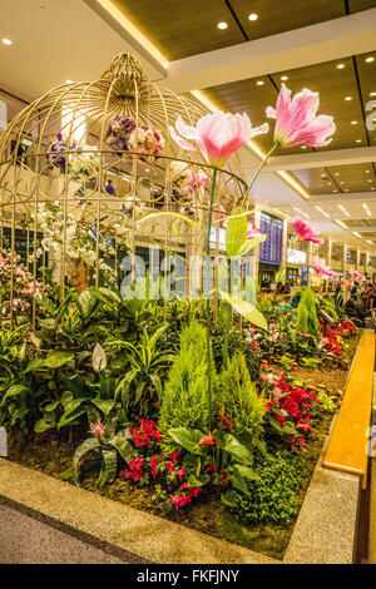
At its longest, the flower stem at x=208, y=298 measures roughly 1.13 metres.
Physically, the giant pink flower sculpture at x=216, y=135 is about 0.36 metres in length.
From the look of it, the cypress tree shrub at x=188, y=387 is 2.40 metres from the camera.
The span of the cypress tree shrub at x=188, y=387 along its longest direction is 0.68 metres.
